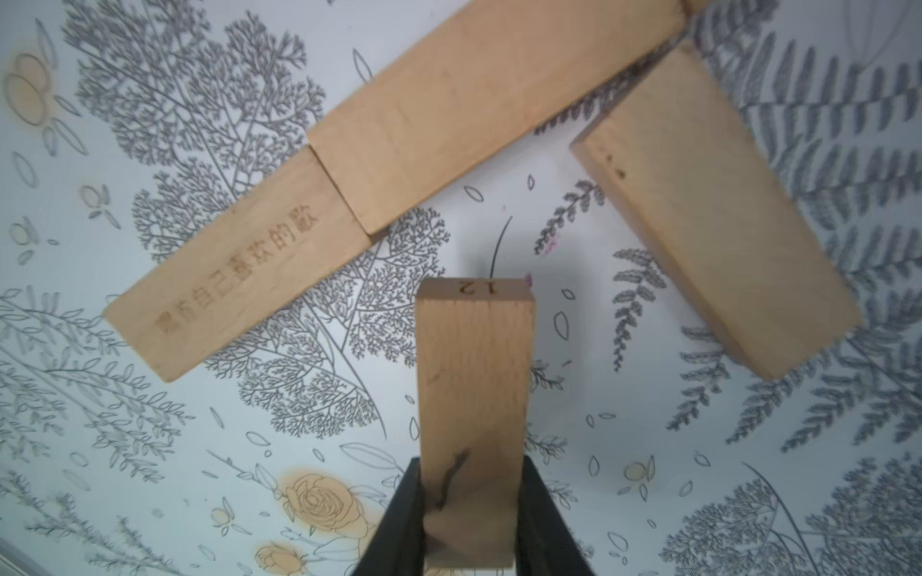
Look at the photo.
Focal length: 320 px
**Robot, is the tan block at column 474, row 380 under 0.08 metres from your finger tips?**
yep

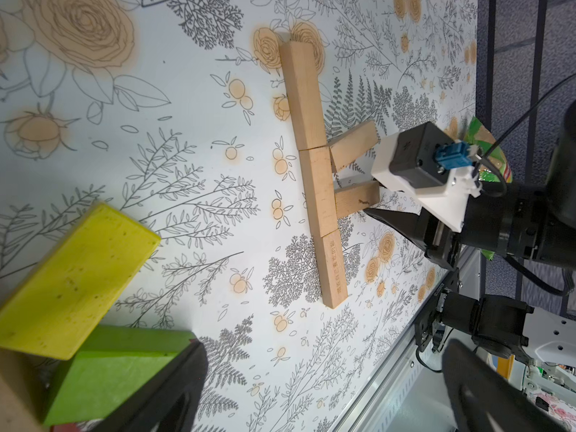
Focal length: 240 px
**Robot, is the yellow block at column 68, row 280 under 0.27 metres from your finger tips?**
yep

